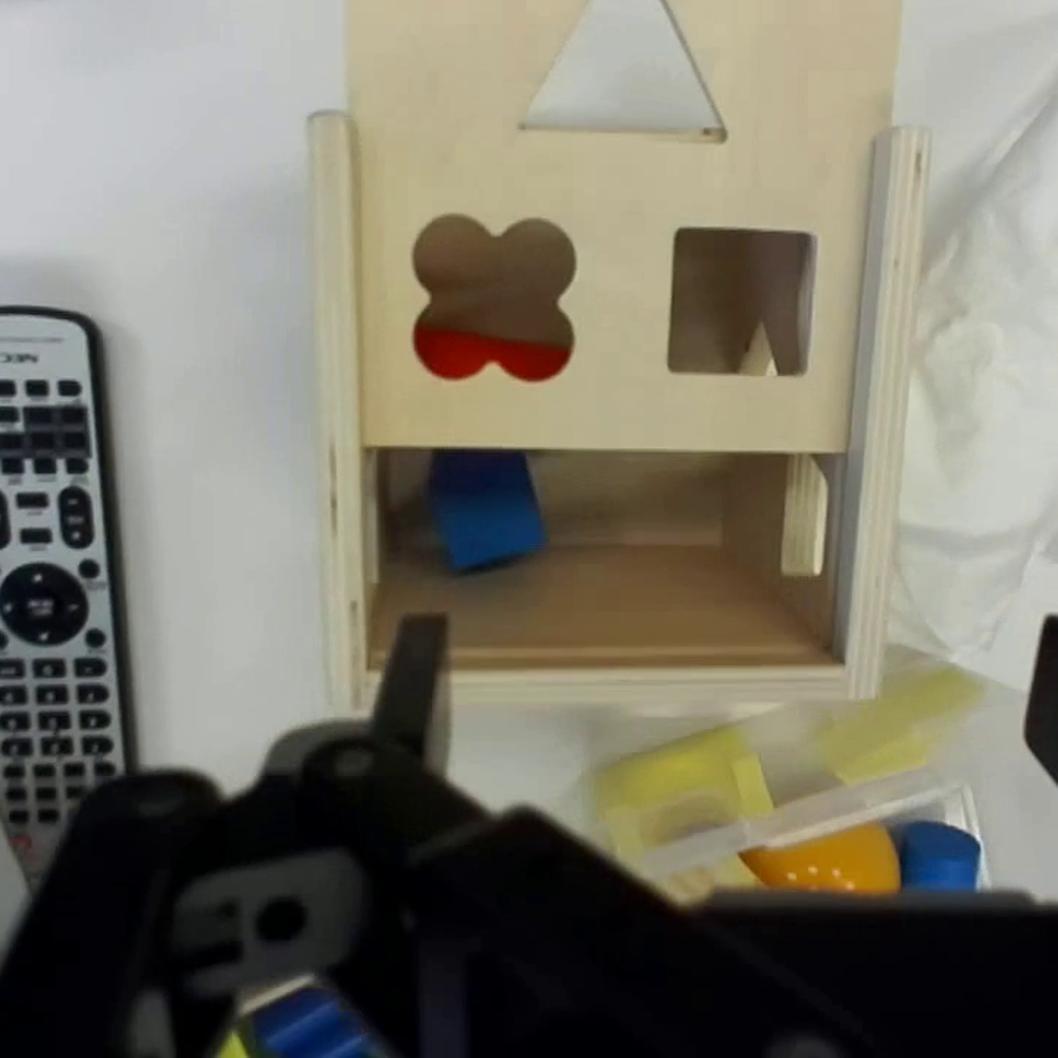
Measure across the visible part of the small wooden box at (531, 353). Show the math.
Physical span ≈ 13.2 cm
Edges: (318, 353), (905, 353)
Span in pixels = 905 - 318 = 587 px
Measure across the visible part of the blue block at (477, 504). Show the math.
Physical span ≈ 3.1 cm
Edges: (433, 516), (534, 491)
Span in pixels = sqrt((534 - 433)^2 + (516 - 491)^2) = 104 px
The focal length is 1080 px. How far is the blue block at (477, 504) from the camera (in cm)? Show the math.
Distance from the camera = focal length * physical span / span in pixels = 1080 * 3.1 / 104 = 32.2 cm
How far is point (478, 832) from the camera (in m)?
0.096
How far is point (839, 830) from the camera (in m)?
0.389
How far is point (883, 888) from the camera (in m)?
0.384
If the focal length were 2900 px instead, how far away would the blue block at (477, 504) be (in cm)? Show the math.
Distance from the camera = focal length * physical span / span in pixels = 2900 * 3.1 / 104 = 86.4 cm
